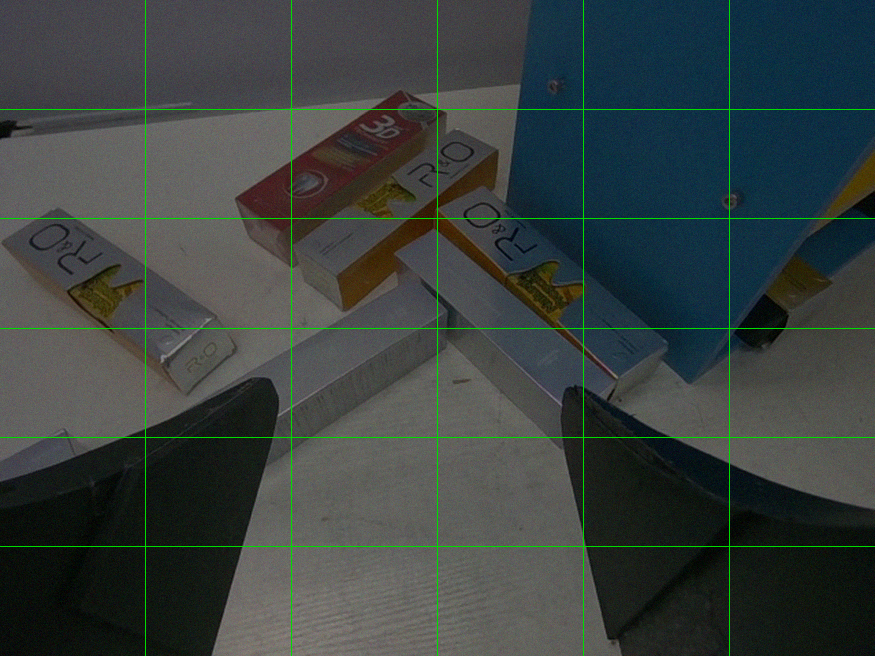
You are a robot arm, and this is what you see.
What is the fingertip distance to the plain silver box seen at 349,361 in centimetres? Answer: 18.1 cm from the fingertips.
